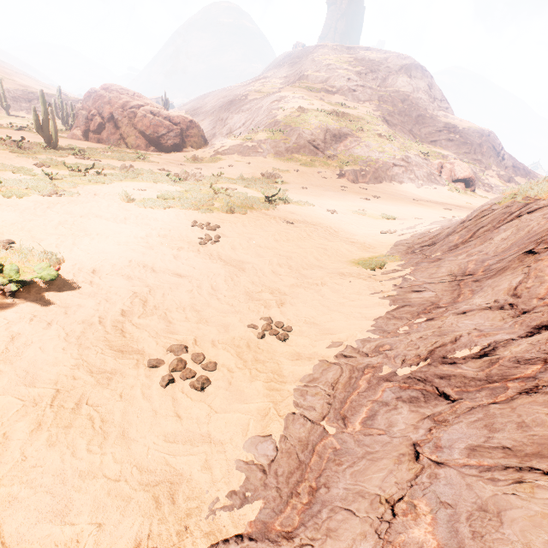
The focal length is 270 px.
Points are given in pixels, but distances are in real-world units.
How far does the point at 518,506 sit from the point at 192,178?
14.1 metres

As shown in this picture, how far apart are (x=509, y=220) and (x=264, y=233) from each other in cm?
532

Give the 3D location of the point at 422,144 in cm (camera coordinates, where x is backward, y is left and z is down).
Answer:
(-4169, -2260, -1974)

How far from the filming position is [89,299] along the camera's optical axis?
388 cm

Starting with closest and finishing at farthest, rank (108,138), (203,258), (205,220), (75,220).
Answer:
(203,258)
(75,220)
(205,220)
(108,138)

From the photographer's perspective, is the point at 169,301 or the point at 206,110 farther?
the point at 206,110

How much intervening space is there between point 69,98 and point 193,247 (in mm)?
70204

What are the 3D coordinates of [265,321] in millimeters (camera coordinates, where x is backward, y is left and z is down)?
(-3775, 112, 655)

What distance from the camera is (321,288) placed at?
474 centimetres

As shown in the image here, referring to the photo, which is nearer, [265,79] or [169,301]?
[169,301]

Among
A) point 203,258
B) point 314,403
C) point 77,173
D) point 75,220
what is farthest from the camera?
point 77,173

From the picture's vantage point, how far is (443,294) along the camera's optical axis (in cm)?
364

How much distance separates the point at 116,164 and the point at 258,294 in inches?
567

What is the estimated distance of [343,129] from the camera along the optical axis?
2922cm

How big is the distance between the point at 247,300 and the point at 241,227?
4.07m

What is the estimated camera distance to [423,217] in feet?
45.5

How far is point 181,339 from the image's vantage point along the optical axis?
3.42m

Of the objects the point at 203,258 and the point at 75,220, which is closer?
the point at 203,258

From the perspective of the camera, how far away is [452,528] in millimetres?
1179

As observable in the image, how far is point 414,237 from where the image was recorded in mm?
7691

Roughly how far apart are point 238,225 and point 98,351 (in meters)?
5.66

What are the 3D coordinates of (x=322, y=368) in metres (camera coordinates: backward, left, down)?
(-2.88, -0.51, 1.00)

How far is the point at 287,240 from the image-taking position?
758 centimetres
